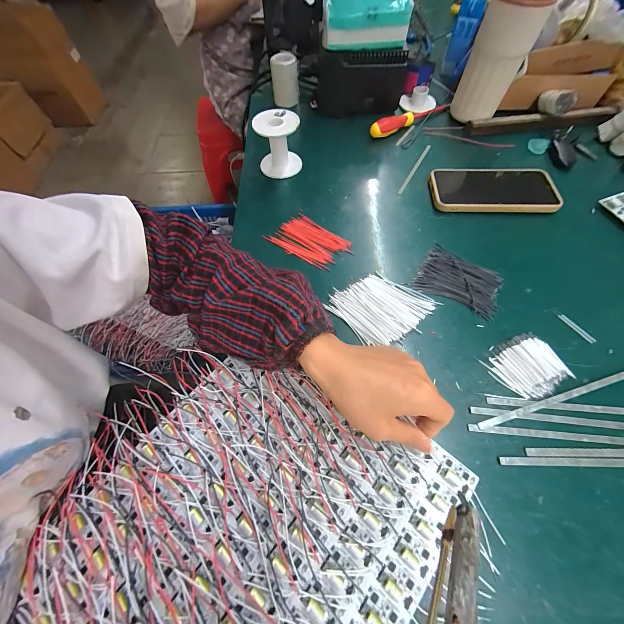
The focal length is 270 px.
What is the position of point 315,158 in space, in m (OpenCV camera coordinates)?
(0.005, -0.252, 0.442)

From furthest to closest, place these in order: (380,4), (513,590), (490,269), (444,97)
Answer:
1. (444,97)
2. (380,4)
3. (490,269)
4. (513,590)

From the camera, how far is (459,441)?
9.58 inches

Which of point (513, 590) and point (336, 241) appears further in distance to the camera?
point (336, 241)

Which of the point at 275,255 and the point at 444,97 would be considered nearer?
the point at 275,255

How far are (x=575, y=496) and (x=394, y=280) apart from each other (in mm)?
247

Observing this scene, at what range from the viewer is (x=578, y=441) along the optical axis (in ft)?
0.792

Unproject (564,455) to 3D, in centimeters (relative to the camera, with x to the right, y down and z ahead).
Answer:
(22.2, 12.6, 23.6)

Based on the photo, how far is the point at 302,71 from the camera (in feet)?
1.596

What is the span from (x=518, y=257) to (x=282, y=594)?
41.4 cm

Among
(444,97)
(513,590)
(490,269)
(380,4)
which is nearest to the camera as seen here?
(513,590)

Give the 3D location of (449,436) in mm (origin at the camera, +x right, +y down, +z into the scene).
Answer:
(126, 113, 245)

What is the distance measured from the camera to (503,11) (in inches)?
14.11

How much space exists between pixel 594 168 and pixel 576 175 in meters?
0.037

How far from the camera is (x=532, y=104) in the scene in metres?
0.463

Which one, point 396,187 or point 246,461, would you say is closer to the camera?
point 246,461

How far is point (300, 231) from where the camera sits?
0.363 metres

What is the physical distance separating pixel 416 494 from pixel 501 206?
36.8 centimetres

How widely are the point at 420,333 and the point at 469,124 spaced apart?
0.399 m

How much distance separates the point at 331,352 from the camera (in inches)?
8.55

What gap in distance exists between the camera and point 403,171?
1.355 ft

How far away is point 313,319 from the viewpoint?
22.8 centimetres

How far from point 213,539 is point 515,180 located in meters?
0.549
